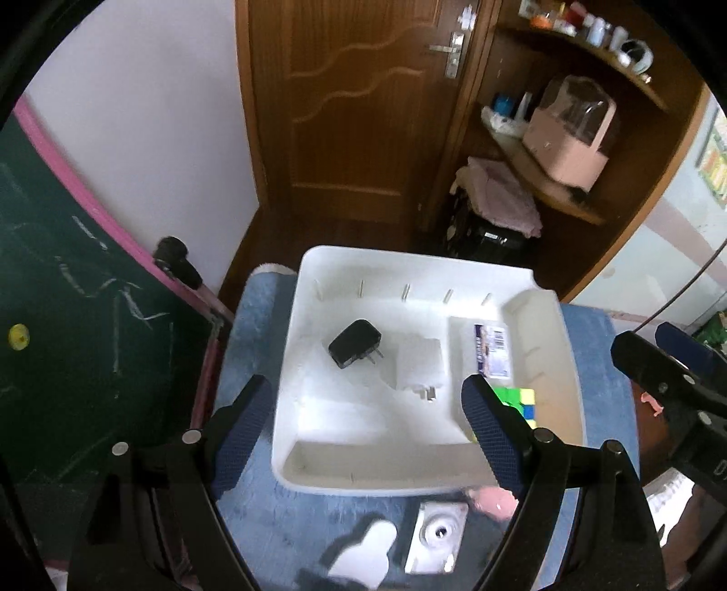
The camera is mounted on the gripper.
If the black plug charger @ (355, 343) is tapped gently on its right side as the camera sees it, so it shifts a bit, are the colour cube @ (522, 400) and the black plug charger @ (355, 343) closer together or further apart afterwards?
further apart
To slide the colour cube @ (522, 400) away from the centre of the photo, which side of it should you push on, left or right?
left
